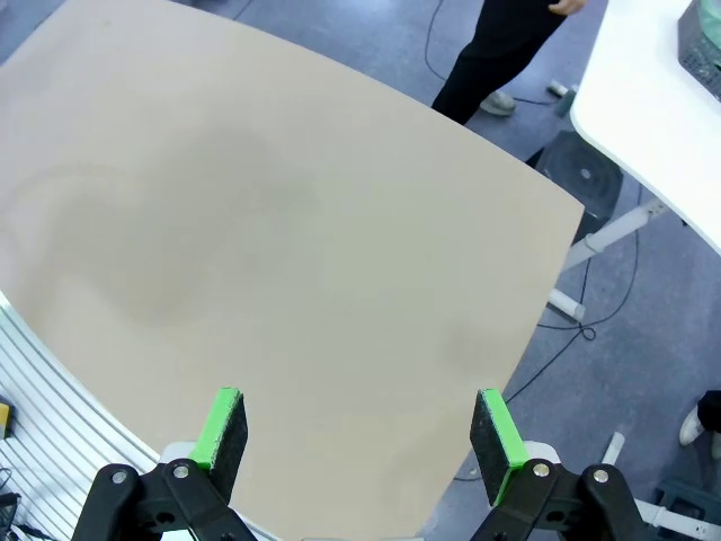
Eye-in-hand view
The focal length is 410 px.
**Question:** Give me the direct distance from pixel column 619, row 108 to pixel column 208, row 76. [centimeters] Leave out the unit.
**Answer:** 72.0

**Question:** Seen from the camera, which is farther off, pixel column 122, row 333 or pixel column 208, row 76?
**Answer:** pixel column 208, row 76

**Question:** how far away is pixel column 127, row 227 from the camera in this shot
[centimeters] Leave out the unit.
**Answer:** 49.5

